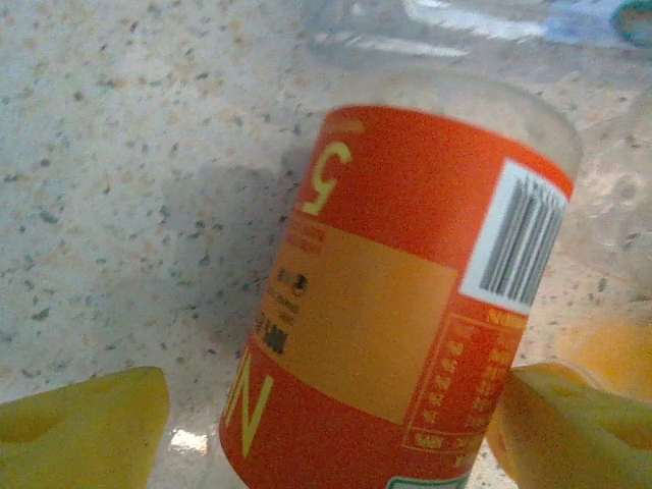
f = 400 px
How much distance separates the camera from the orange-labelled bottle near (397, 306)? Tell me briefly. It's 7.1cm away.
Tell me if the point at (632, 181) is nearer to the camera than 20cm. Yes.
Give the pixel coordinates of the white barcode panel. (520, 238)
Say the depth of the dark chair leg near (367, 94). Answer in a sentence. I'd need a view that shows the dark chair leg, and this one doesn't.
Point to the speckled bench, then give the depth in centimetres. (113, 172), 10.5cm
Work out how far the point at (642, 181) is from the camera's viewpoint. Tell me briefly. Roughly 14.9cm.
